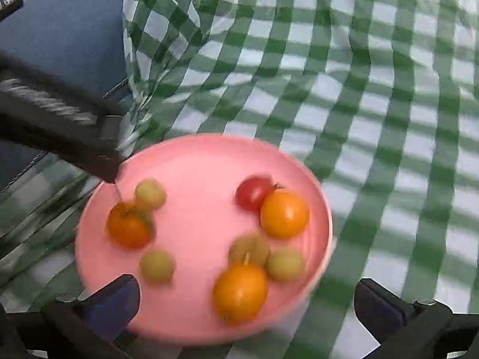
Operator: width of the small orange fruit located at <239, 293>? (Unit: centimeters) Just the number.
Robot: 3.5
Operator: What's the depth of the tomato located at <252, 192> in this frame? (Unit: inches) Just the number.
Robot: 11.3
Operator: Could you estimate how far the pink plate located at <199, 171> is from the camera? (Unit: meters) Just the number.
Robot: 0.324
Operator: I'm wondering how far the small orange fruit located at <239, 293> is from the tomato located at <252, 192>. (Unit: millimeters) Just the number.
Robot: 94
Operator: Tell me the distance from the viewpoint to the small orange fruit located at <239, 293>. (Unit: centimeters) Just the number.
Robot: 22.0
